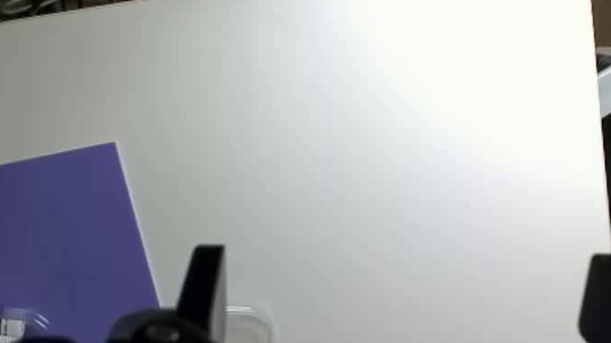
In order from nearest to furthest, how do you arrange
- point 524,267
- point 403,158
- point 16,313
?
1. point 16,313
2. point 403,158
3. point 524,267

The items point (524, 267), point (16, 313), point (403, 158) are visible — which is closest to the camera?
point (16, 313)

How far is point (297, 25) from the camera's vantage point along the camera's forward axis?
0.524 metres

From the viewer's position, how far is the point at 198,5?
0.506m

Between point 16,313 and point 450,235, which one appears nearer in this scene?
point 16,313

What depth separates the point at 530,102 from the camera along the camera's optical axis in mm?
576

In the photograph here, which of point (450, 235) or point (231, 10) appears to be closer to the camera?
point (231, 10)

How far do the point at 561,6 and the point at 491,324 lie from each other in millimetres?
279

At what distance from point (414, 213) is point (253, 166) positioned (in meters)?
0.144

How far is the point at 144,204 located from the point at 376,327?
0.223 metres

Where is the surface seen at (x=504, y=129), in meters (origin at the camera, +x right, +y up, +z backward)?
(0.168, 0.035, -0.574)

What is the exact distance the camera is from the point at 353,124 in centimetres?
54.4

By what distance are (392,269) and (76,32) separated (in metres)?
0.316

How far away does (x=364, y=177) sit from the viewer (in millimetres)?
552

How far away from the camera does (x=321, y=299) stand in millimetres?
557

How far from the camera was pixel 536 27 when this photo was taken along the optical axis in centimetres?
56.9

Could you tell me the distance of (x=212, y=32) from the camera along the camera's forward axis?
51.0cm

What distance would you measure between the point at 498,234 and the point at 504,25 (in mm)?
177

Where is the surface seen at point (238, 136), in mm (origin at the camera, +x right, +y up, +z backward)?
(-53, 28, -524)

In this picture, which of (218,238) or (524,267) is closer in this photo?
(218,238)

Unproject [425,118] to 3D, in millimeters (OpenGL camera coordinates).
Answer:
(99, 43, -557)

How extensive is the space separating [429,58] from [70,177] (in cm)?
29.8

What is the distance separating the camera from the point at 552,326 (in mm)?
610
